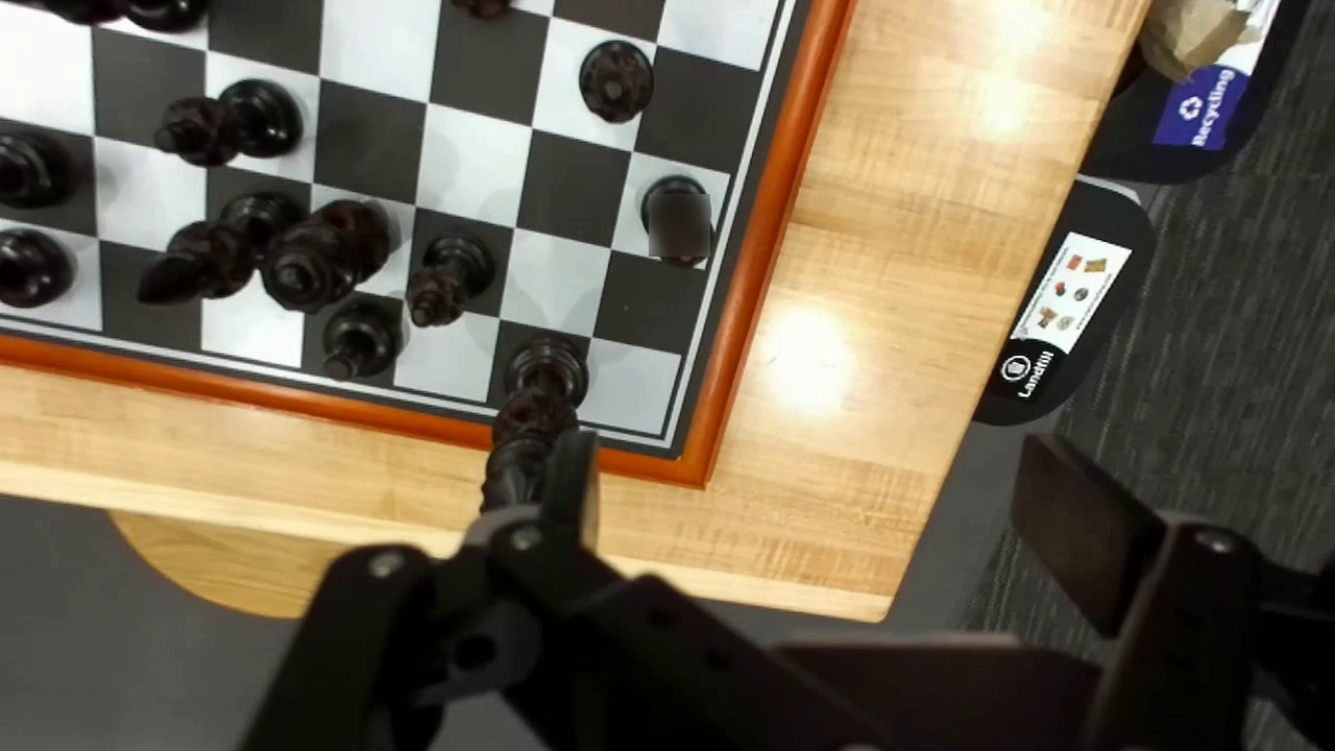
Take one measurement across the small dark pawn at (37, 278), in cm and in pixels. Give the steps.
Real size ~ 2.9 cm
Edge pixels: (37, 232), (37, 306)
Size in pixels = 306 - 232 = 74 px
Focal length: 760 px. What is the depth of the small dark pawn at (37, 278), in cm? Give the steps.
Depth = focal length * real size / size in pixels = 760 * 2.9 / 74 = 29.8 cm
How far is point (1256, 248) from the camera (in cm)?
145.7
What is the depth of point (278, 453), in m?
0.356
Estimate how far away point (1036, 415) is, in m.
0.940
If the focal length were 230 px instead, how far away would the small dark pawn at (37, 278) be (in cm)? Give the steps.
Depth = focal length * real size / size in pixels = 230 * 2.9 / 74 = 9.0 cm
